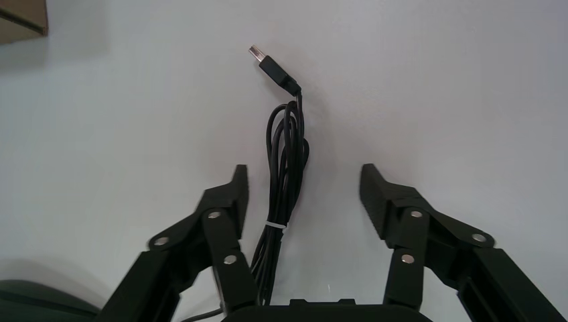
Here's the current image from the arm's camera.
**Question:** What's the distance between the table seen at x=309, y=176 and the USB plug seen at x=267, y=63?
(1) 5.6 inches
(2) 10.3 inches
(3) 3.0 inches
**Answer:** (3)

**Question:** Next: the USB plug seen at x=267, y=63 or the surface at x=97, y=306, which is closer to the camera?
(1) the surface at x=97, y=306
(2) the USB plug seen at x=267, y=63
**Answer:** (2)

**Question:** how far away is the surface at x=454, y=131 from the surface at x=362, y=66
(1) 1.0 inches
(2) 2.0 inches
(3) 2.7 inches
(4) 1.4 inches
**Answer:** (3)

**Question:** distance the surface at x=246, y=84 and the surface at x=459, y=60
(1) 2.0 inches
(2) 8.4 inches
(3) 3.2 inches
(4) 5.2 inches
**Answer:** (4)

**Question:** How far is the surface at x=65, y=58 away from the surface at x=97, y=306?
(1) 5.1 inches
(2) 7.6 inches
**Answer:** (2)

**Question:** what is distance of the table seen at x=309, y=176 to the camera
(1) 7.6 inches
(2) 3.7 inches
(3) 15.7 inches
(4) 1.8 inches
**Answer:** (1)

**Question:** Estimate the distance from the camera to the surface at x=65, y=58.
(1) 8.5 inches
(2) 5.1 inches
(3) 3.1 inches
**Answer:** (1)

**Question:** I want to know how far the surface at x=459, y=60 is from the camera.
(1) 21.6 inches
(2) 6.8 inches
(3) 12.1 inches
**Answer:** (2)

